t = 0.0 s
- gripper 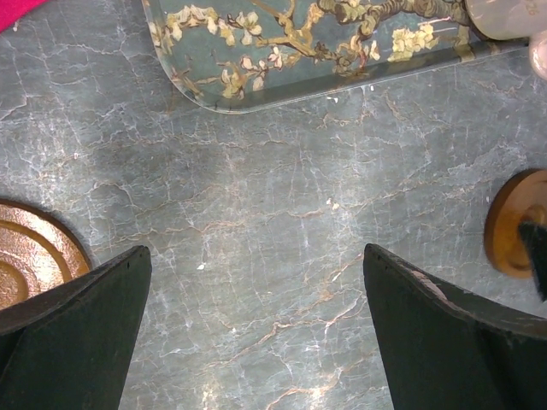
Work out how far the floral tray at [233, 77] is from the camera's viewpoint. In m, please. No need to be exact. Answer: 0.23 m
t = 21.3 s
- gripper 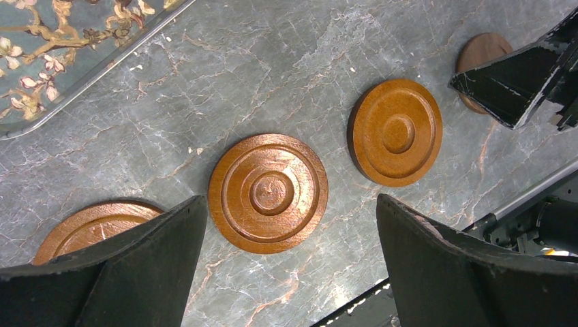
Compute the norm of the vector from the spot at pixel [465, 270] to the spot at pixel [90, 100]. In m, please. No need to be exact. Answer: 0.26 m
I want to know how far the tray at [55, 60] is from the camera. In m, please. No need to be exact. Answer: 0.21 m
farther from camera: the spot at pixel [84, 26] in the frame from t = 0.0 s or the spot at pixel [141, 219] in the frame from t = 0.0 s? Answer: the spot at pixel [141, 219] in the frame from t = 0.0 s
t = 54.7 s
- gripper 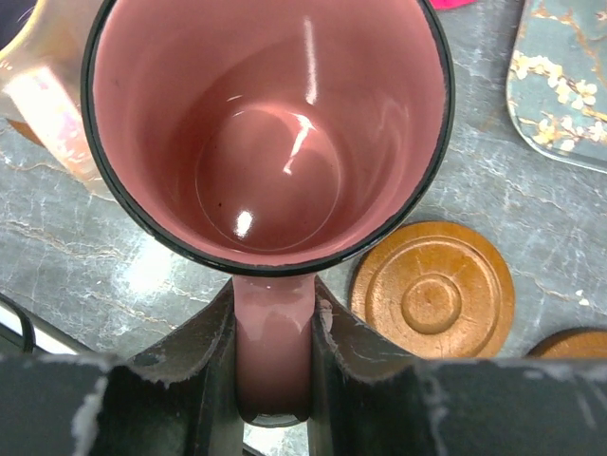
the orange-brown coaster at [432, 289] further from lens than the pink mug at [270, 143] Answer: yes
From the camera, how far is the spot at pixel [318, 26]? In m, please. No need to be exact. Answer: 0.12 m
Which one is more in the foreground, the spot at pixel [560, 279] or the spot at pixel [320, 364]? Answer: the spot at pixel [320, 364]
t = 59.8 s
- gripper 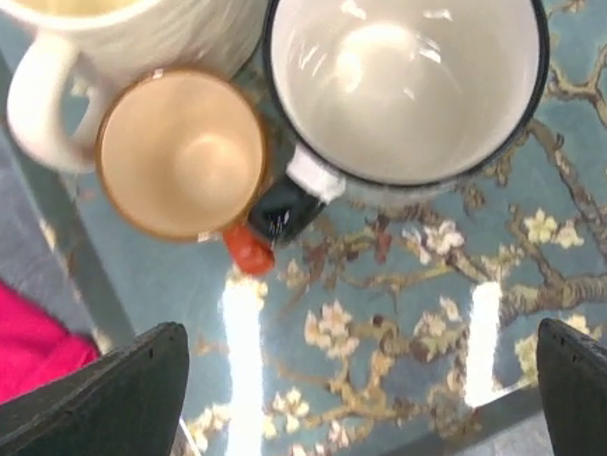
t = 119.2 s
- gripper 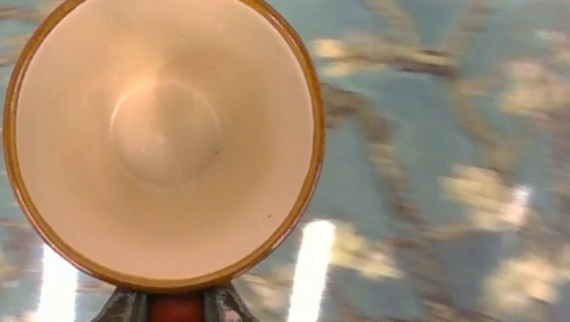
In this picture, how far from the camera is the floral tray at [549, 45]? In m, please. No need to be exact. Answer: 0.21 m
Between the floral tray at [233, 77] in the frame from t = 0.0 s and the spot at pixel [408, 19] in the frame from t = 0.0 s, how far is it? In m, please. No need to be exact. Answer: 0.14 m
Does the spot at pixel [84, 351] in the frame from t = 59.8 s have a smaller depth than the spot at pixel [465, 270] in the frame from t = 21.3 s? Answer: no
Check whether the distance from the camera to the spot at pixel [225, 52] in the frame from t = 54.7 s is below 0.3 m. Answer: yes
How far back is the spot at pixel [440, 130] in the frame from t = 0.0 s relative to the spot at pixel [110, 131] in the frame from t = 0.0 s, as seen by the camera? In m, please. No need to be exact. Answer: 0.09 m
